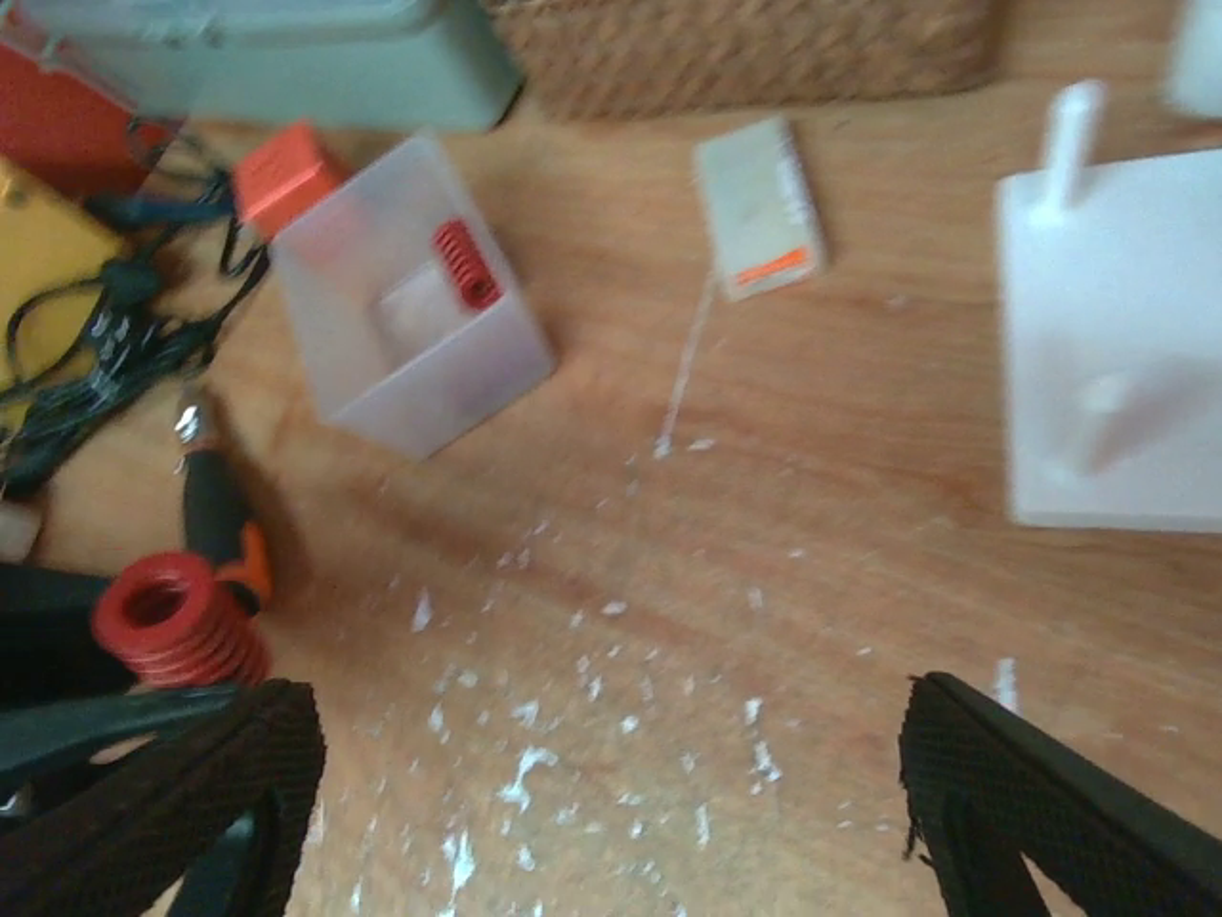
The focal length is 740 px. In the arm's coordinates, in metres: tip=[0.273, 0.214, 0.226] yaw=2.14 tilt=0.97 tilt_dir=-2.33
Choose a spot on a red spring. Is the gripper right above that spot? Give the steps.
Red spring: pixel (176, 625)
Spot straight below the gripper: (812, 783)
Offset right in the image ≈ -0.141 m
Offset up in the image ≈ 0.032 m
Image right, in the arm's axes = (cos(yaw), sin(yaw)) = (cos(2.14), sin(2.14)) = (-0.539, 0.842)
Image up, in the arm's axes = (-sin(yaw), cos(yaw)) = (-0.842, -0.539)
Move = offset right * image right + offset up * image up = -0.141 * (-0.539, 0.842) + 0.032 * (-0.842, -0.539) = (0.049, -0.136) m
New position = tip + move = (0.273, 0.214) + (0.049, -0.136) = (0.322, 0.078) m
Distance to move = sqrt(0.049^2 + (-0.136)^2) = 0.145 m
Lined up (within 0.02 m)? 0.145 >= 0.02, so no
